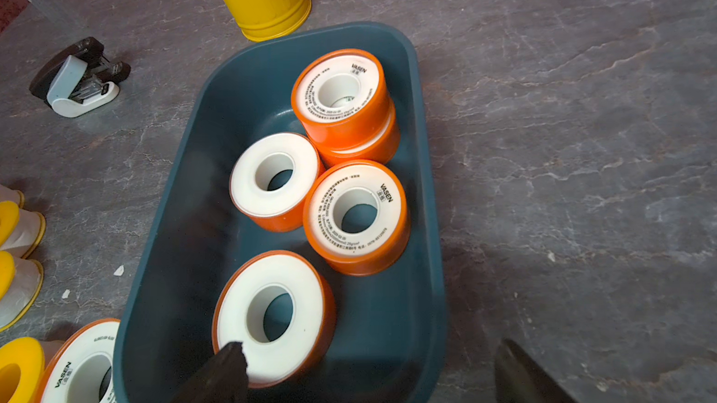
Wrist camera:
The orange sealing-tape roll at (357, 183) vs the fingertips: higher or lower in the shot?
Higher
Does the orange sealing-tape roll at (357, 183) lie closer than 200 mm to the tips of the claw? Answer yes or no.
Yes
